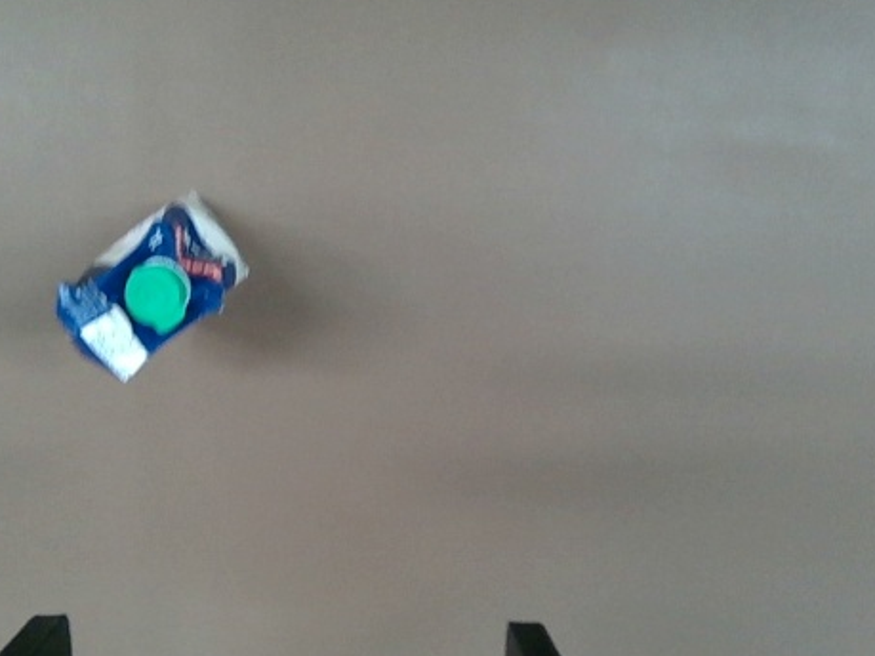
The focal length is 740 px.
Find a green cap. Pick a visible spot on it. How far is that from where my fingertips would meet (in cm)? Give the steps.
Where the fingertips would meet: at (295, 639), depth: about 16.4 cm
Green cap: at (159, 287), depth: about 38.9 cm
Forward = object depth - fingertip depth = 38.9 - 16.4 = 22.5 cm
Right of the fingertips: about -8.7 cm
Down from the fingertips: about -10.4 cm
Straight-line distance = sqrt(forward^2 + right^2 + down^2) = sqrt(22.5^2 + (-8.7)^2 + (-10.4)^2) = 26.3 cm
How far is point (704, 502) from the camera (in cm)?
64.7
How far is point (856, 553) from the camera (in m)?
0.667
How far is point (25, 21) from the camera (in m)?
0.533
